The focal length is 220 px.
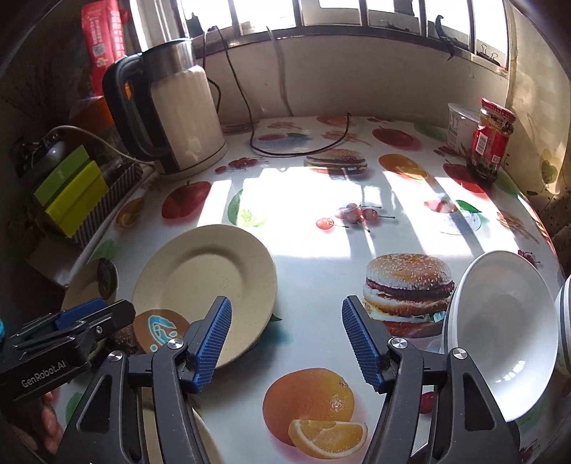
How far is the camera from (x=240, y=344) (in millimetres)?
142

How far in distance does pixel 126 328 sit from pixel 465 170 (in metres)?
0.526

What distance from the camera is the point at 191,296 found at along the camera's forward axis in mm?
183

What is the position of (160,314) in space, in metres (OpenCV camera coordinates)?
(-0.115, 0.066, 0.171)

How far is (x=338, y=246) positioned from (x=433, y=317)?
112 mm

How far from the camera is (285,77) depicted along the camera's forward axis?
38.7 cm

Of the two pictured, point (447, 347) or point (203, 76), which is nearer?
point (447, 347)

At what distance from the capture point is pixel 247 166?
323mm

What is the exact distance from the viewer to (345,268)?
0.617 ft

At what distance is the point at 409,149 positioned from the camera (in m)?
0.311

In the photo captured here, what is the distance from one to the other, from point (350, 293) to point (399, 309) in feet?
0.144

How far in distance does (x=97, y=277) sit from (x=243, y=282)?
0.702 ft

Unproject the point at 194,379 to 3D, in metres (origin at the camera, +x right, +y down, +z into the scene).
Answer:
(-0.032, 0.049, 0.062)

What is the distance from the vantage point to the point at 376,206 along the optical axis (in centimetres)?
23.1

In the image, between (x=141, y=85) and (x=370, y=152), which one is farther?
(x=370, y=152)

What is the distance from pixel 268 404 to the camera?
0.126m

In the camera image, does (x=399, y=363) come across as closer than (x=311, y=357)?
Yes
